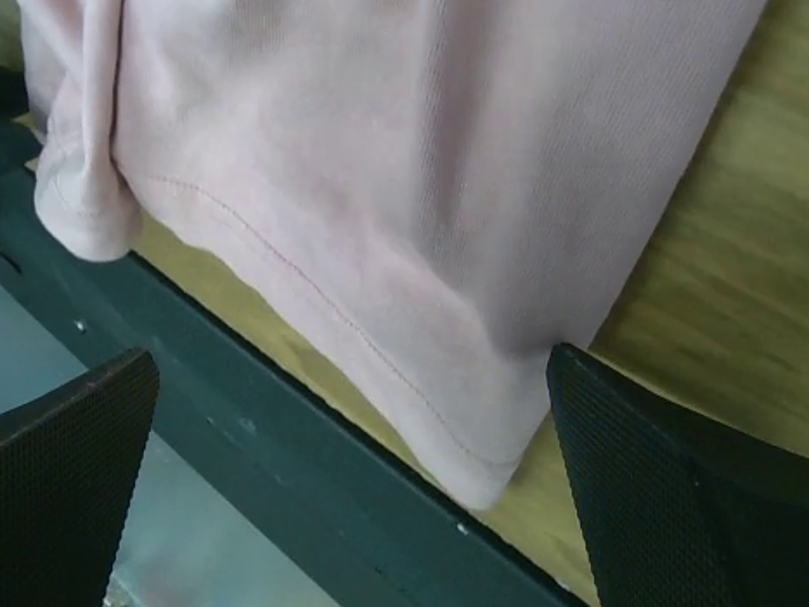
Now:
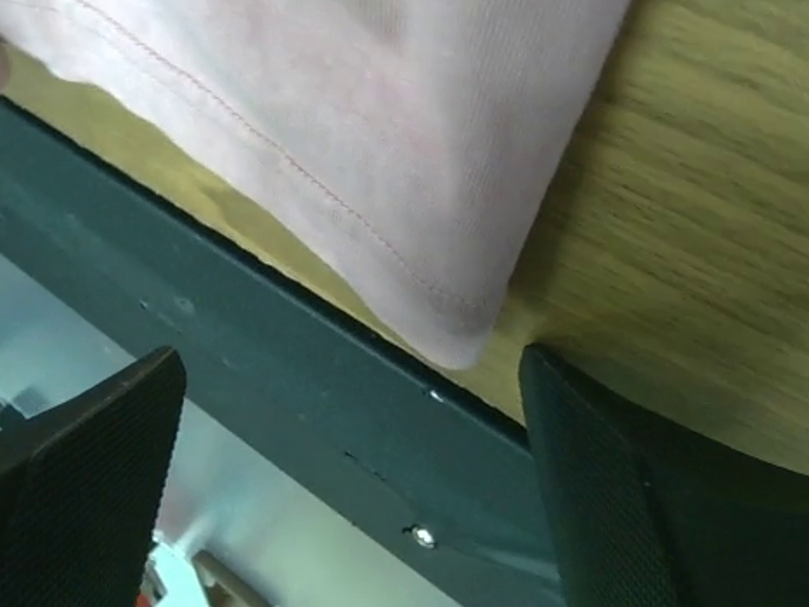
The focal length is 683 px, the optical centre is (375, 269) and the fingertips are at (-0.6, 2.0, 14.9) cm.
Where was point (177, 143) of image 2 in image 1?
[275, 308]
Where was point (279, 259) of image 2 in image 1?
[344, 405]
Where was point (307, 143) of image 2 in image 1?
[384, 335]
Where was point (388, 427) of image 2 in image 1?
[418, 550]
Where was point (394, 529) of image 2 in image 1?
out of view
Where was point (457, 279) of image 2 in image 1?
[492, 447]
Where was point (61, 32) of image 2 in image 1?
[198, 218]
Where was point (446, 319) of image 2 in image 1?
[480, 475]
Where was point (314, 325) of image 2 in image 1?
[364, 459]
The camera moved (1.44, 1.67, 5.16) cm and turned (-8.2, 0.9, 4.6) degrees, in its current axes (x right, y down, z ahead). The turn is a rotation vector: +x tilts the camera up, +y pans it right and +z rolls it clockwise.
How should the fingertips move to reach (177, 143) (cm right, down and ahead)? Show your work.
In image 1: (275, 308)
Lens distortion: small
Without the rotation = (275, 308) rotated by (8.2, -0.9, -4.6) degrees = (263, 219)
Disparity in x = 263 - 177 = 86 px
Pixels from centre = 263 - 375 = -112 px
Depth = (focal length · move right - pixels from centre · move ahead) / disparity = (683 · 1.44 - (-112) · 5.16) / 86 = (983.52 - (-577.92)) / 86 = 1561.44 / 86 = 18.2 cm
Right of the camera = (x - centre x) · depth / focal length = (177 - 375) · 18.2 / 683 = -5.3 cm
Down from the camera = (y - centre y) · depth / focal length = (143 - 269) · 18.2 / 683 = -3.4 cm
From the fingertips = (right, down, depth) - fingertips = (-5.3, -3.4, 18.2) - (-0.6, 2.0, 14.9) = (-4.7, -5.4, 3.3) cm
Would closing now pinch that exact spot? no
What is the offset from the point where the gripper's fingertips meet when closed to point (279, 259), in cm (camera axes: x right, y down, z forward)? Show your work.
In image 1: (344, 405)
Lens distortion: small
Without the rotation = (344, 405) rotated by (8.2, -0.9, -4.6) degrees = (341, 308)
Disparity in x = 341 - 279 = 62 px
Pixels from centre = 341 - 375 = -34 px
Depth = (focal length · move right - pixels from centre · move ahead) / disparity = (683 · 1.44 - (-34) · 5.16) / 62 = (983.52 - (-175.44)) / 62 = 1158.96 / 62 = 18.7 cm
Right of the camera = (x - centre x) · depth / focal length = (279 - 375) · 18.7 / 683 = -2.6 cm
Down from the camera = (y - centre y) · depth / focal length = (259 - 269) · 18.7 / 683 = -0.3 cm
From the fingertips = (right, down, depth) - fingertips = (-2.6, -0.3, 18.7) - (-0.6, 2.0, 14.9) = (-2.0, -2.3, 3.8) cm
Would closing now pinch that exact spot? no
